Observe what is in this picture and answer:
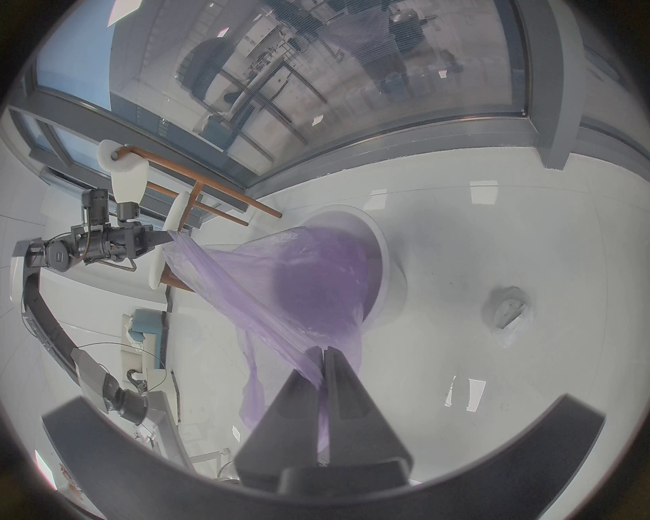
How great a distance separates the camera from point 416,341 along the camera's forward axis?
1.135 ft

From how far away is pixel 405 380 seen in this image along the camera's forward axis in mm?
331

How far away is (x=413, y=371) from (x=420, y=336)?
82 mm

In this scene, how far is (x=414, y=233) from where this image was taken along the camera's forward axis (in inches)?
16.44

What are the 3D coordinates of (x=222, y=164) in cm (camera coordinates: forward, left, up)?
(87.6, 61.2, 58.3)

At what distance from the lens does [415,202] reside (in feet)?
1.421

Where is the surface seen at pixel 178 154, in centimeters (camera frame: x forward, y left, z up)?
(70.6, 82.8, 60.3)

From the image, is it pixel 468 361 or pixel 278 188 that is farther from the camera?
pixel 278 188

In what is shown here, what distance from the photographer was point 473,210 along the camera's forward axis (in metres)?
0.335

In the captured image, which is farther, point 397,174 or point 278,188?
point 278,188

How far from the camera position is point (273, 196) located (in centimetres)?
91.2

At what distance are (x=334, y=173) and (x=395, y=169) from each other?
254 mm

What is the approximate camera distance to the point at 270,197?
3.049 feet

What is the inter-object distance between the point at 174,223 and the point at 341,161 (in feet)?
2.052

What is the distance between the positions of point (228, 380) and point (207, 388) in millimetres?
375

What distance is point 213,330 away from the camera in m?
0.980

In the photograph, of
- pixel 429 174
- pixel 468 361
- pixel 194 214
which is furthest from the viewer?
pixel 194 214

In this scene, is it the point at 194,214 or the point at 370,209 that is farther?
the point at 194,214

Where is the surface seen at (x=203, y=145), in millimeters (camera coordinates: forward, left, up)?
(743, 676, 651)

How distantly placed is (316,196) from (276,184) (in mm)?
310

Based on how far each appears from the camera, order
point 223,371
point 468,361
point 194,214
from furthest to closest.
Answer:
point 194,214 → point 223,371 → point 468,361

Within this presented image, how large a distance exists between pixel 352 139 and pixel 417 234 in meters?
0.451

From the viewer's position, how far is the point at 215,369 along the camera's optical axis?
33.71 inches
